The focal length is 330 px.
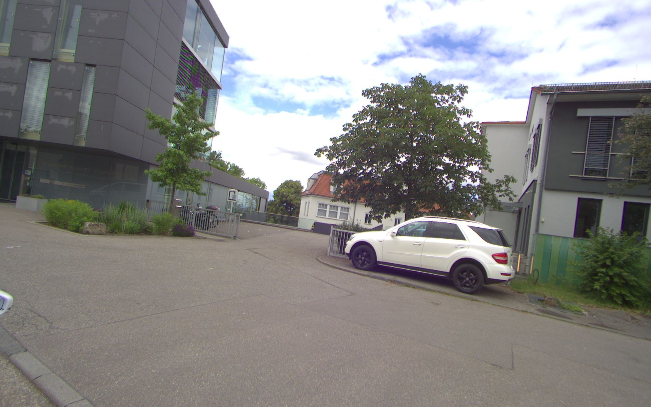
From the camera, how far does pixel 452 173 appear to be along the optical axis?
11.7 m

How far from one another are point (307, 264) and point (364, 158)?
4172mm

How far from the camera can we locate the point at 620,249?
9643 millimetres

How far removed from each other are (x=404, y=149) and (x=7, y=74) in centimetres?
1650

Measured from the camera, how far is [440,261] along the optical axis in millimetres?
8740

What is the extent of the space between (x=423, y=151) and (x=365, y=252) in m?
4.87

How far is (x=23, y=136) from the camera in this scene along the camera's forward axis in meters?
13.8

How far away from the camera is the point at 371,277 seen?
8.96 m

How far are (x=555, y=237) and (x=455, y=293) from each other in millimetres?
6317

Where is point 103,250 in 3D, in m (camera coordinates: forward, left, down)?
(7.47, 4.99, 0.80)

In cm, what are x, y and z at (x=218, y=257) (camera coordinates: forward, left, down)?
(895, 291, 115)

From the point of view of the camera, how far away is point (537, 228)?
567 inches

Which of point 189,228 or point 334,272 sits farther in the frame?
point 189,228

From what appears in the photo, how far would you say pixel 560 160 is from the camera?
46.5 ft

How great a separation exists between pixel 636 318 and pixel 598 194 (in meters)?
7.76

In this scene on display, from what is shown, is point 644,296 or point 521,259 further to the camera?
point 521,259

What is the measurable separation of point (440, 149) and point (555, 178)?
6.85m

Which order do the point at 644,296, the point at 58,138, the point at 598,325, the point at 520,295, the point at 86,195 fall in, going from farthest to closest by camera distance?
the point at 86,195, the point at 58,138, the point at 644,296, the point at 520,295, the point at 598,325

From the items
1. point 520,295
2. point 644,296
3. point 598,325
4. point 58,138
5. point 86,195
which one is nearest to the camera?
point 598,325

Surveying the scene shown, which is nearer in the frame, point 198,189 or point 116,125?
point 198,189

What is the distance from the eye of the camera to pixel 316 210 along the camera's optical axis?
39667 mm

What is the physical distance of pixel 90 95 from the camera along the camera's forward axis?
13467mm

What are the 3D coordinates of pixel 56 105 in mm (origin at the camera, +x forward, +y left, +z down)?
(13471, 10909, -4134)
